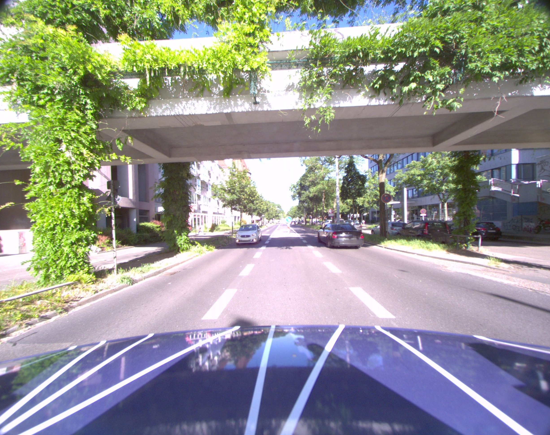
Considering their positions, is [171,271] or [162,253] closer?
[171,271]

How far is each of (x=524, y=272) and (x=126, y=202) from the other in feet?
73.6

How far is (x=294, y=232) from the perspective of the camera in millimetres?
27590

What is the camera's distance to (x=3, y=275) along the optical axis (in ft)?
21.7

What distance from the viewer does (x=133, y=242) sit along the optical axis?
503 inches

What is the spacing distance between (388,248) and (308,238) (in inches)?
326

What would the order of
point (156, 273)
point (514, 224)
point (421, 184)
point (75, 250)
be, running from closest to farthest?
point (75, 250)
point (156, 273)
point (514, 224)
point (421, 184)

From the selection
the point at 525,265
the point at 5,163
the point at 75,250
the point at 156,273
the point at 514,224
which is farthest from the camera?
the point at 514,224

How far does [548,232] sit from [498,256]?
11228 mm

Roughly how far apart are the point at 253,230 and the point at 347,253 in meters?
7.83

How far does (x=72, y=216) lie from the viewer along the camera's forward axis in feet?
15.6

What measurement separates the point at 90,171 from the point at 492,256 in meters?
15.8

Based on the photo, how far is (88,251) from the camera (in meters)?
5.26

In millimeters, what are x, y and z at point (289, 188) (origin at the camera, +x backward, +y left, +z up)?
(-59932, -4223, 8543)

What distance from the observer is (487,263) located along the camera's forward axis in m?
7.69

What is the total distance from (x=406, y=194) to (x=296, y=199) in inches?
1086

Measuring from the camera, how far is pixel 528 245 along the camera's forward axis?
13416 mm

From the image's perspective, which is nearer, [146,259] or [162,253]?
[146,259]

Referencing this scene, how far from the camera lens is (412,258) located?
352 inches

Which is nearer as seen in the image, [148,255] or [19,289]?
[19,289]

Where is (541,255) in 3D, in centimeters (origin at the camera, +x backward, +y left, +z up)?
(-966, -1260, -181)

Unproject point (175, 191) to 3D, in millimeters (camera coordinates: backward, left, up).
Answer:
(-10146, 4945, 1314)

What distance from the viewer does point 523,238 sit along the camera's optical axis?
14337mm
